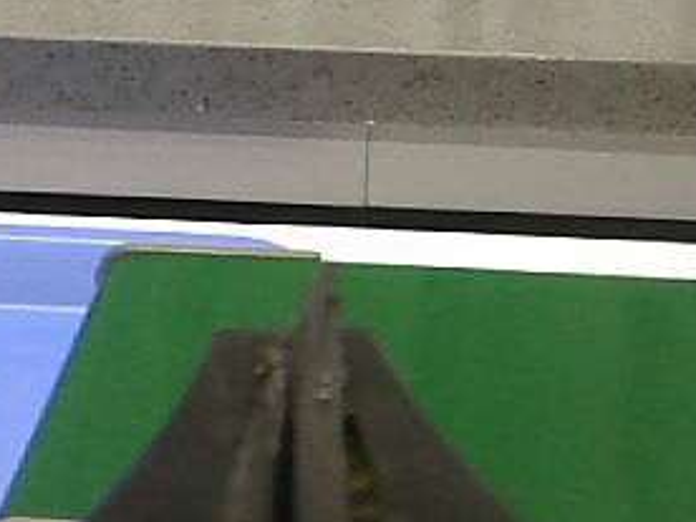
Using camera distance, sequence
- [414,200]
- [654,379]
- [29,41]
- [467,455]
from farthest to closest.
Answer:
[414,200], [29,41], [654,379], [467,455]

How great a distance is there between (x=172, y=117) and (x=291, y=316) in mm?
230

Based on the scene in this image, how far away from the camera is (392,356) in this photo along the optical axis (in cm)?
39.4

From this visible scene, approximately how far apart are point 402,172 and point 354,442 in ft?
1.77

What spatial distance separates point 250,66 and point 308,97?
33 mm

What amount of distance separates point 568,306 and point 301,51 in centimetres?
22.6

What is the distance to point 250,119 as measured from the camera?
61.3cm

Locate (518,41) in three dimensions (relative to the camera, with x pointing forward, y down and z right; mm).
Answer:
(616, -110, 85)

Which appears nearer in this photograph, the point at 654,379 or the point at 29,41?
the point at 654,379

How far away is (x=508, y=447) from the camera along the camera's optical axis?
357 mm

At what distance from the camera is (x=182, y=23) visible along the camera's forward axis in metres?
0.62

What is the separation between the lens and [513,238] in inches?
25.25

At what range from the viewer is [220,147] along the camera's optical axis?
0.63 metres

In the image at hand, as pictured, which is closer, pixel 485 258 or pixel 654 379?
pixel 654 379

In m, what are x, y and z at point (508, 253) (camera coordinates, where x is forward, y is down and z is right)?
(0.623, -0.004, 0.080)

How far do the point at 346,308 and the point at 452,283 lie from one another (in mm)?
42

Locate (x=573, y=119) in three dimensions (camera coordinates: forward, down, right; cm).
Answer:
(61.0, -7.0, 11.1)

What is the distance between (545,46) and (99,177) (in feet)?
0.78

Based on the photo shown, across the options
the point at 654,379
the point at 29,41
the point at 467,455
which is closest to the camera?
the point at 467,455

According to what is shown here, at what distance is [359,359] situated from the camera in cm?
11.1

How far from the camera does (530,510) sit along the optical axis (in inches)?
13.10

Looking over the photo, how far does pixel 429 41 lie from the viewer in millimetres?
610

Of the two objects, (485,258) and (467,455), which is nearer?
(467,455)
